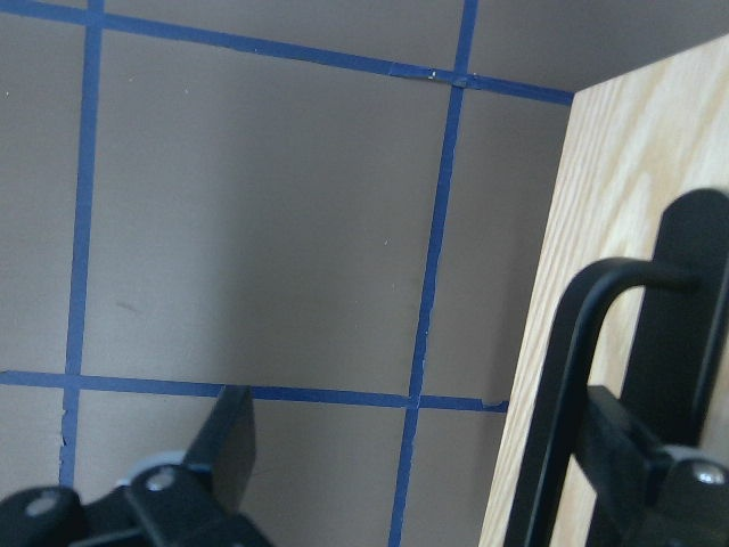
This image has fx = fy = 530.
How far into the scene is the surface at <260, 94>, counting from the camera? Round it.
0.36 m
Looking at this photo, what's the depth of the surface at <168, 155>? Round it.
0.36 m
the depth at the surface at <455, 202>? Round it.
0.39 m
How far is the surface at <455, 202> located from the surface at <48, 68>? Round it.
0.28 m
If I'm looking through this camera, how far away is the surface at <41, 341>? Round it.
0.36 m
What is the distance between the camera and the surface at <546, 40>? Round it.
0.38 m
